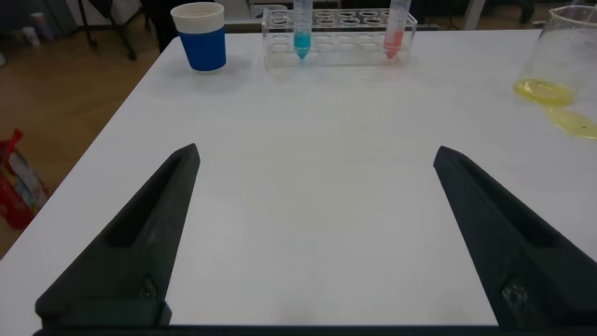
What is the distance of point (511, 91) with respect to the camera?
1.448ft

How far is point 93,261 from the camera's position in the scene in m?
0.078

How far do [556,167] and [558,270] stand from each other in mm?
334

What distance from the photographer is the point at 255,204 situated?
11.44 inches

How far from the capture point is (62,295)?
7.2cm

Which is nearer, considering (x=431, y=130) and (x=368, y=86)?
(x=431, y=130)

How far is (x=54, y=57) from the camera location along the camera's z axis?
2.327 meters

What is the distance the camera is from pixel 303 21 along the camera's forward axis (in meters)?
0.453

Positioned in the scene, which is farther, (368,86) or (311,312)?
(368,86)

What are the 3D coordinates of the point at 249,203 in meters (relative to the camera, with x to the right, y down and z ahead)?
(-0.042, 0.036, 0.292)

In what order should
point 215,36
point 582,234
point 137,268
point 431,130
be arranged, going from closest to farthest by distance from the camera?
point 137,268 → point 582,234 → point 431,130 → point 215,36

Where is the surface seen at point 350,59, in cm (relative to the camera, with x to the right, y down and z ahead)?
(9.7, -18.3, 51.1)

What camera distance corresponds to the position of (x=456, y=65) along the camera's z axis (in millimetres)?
505

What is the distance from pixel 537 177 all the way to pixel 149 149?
0.428 m

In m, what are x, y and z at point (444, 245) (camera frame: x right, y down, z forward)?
(0.130, 0.067, 0.257)

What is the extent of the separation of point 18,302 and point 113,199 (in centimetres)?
10.5

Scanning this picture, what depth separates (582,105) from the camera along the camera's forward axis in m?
0.413

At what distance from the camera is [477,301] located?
22.3 cm

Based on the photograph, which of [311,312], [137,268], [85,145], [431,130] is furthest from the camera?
[85,145]

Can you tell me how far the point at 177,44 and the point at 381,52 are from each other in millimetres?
379

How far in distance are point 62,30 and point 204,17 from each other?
310.2cm

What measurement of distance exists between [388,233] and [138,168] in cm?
26.7
